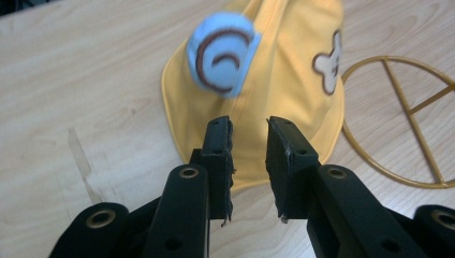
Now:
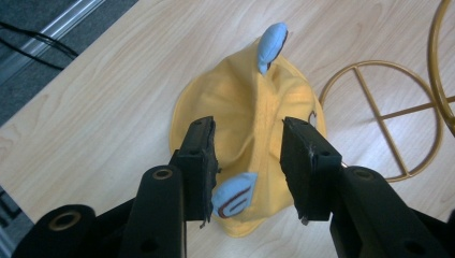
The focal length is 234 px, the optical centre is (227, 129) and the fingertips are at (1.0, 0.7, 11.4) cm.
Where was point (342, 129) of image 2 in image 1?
[363, 114]
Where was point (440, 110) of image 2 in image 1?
out of view
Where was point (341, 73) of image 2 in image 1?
[368, 61]
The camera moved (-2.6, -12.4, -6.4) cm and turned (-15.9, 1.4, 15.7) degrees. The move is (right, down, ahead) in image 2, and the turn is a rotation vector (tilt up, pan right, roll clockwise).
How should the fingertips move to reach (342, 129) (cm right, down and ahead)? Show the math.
Same point in image 1: (363, 114)
Lens distortion: small
With the camera's turn undone = (363, 114) rotated by (15.9, -1.4, -15.7) degrees = (347, 8)
Parallax in y = 8 - 129 = -121 px
Pixels from centre = 8 - 129 = -121 px
Depth = (focal length * move down - pixels from centre * move ahead) / parallax = (234 * (-12.4) - (-121) * (-6.4)) / (-121) = (-2901.6 - 774.4) / (-121) = -3676 / (-121) = 30.4 cm
Right of the camera = (x - centre x) * depth / focal length = (342 - 227) * 30.4 / 234 = 14.9 cm
Down from the camera = (y - centre y) * depth / focal length = (129 - 129) * 30.4 / 234 = 0.0 cm
From the fingertips = (right, down, depth) - fingertips = (14.9, 0.0, 30.4) - (1.0, 0.7, 11.4) = (13.9, -0.7, 19.0) cm
Between the fingers? no
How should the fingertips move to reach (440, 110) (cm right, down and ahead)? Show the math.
Same point in image 1: out of view, so can't triangulate
Depth ~ 12.3 cm
Right of the camera = (x - centre x) * depth / focal length = (440 - 227) * 12.3 / 234 = 11.2 cm
Down from the camera = (y - centre y) * depth / focal length = (110 - 129) * 12.3 / 234 = -1.0 cm
From the fingertips = (right, down, depth) - fingertips = (11.2, -1.0, 12.3) - (1.0, 0.7, 11.4) = (10.2, -1.7, 0.9) cm
Between the fingers? no
